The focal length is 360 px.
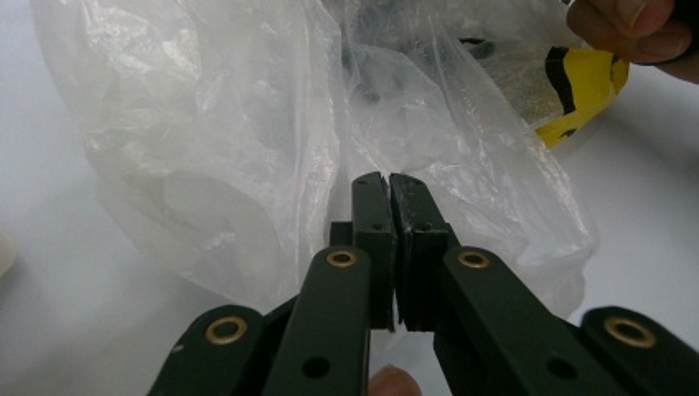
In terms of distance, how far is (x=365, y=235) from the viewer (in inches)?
2.96

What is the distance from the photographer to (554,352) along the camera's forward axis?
0.05 metres

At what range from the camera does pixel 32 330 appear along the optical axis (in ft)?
0.31

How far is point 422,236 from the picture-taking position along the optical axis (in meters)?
0.07

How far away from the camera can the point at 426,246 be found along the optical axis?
0.243 feet

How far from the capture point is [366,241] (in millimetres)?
75

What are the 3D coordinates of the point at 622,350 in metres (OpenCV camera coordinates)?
(0.037, 0.021, 0.049)

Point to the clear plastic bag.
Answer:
(248, 149)

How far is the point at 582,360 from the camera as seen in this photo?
0.151 ft

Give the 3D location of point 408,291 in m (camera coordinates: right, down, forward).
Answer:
(0.012, 0.020, 0.077)

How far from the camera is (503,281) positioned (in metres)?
0.06
